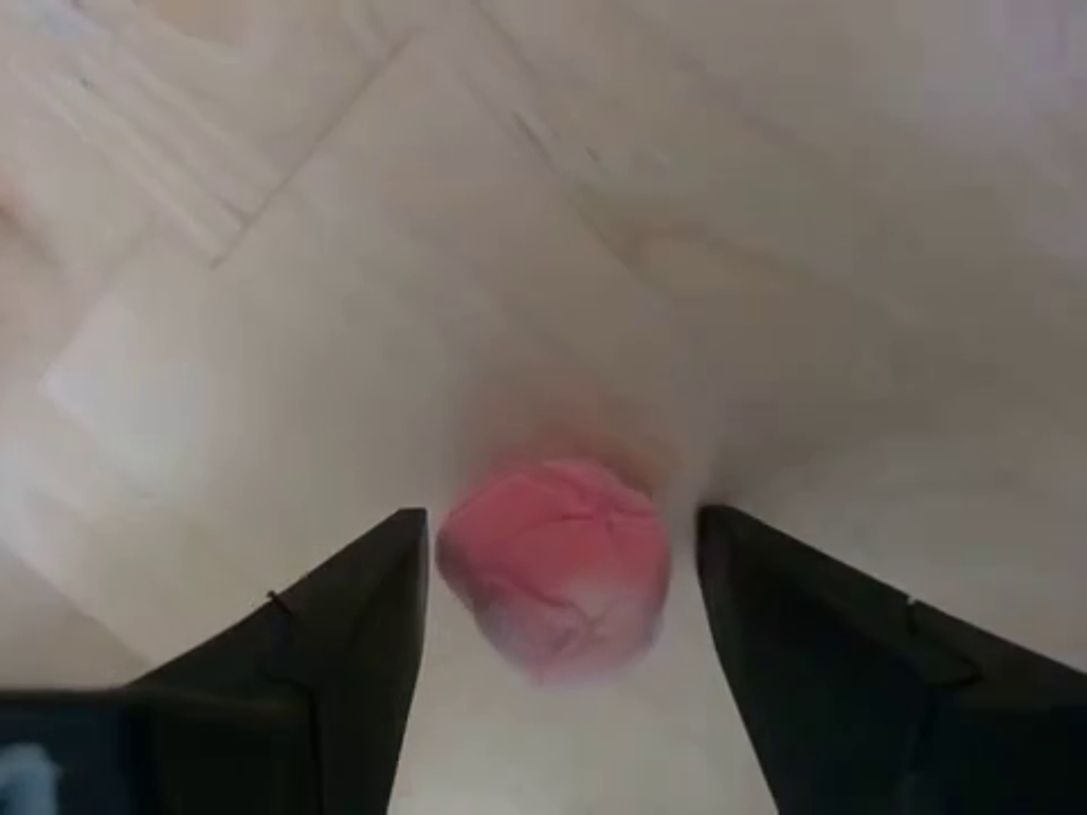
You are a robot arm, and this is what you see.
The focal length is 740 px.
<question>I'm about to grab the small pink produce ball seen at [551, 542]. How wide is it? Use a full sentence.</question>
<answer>The small pink produce ball seen at [551, 542] is roughly 0.03 metres across.</answer>
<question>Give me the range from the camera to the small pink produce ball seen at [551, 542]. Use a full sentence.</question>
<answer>From where the picture was taken, the small pink produce ball seen at [551, 542] is about 0.10 metres away.</answer>
